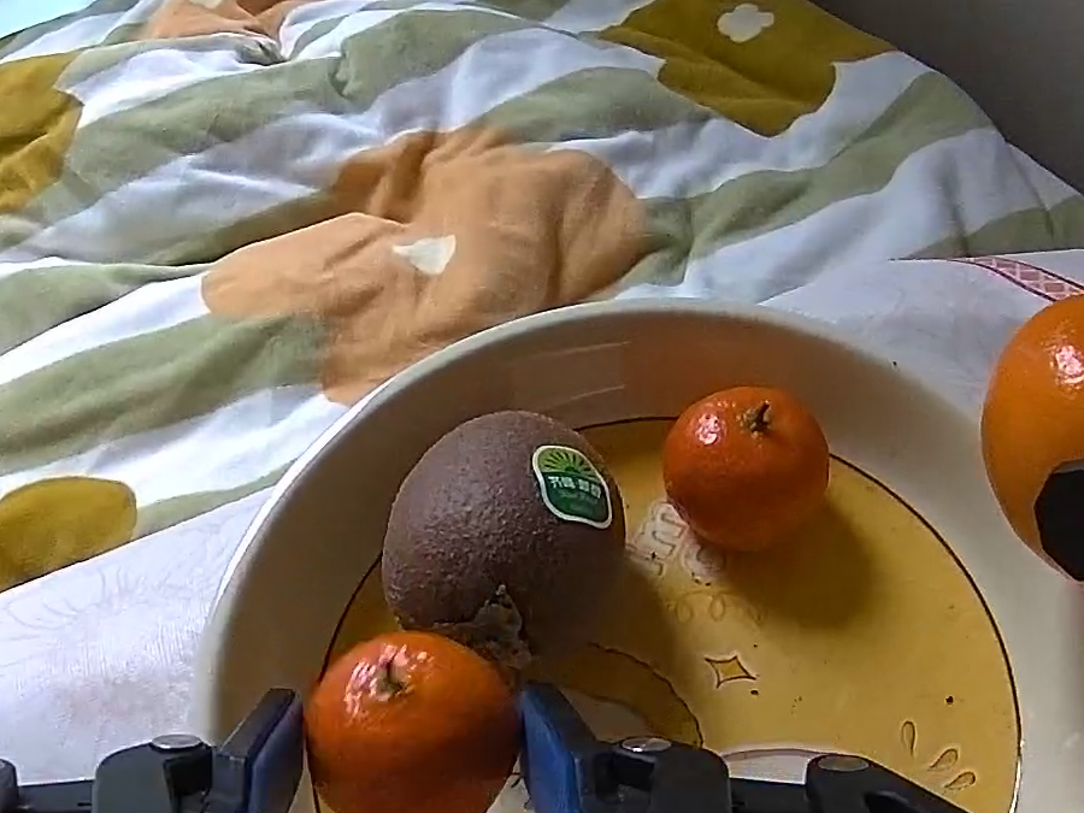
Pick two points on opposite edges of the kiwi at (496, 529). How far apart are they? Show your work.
Actual size ≈ 4.8 cm
Edges: (398, 489), (614, 577)
Size in pixels = √((614 − 398)² + (577 − 489)²) = 233 px
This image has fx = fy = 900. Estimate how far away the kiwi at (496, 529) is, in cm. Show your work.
Depth = focal length × actual size ÷ size in pixels = 900 × 4.8 ÷ 233 = 18.5 cm
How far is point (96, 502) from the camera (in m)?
0.486
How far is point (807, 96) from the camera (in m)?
0.578
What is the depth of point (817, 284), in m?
0.283
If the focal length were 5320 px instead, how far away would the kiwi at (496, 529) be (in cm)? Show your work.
Depth = focal length × actual size ÷ size in pixels = 5320 × 4.8 ÷ 233 = 109.6 cm
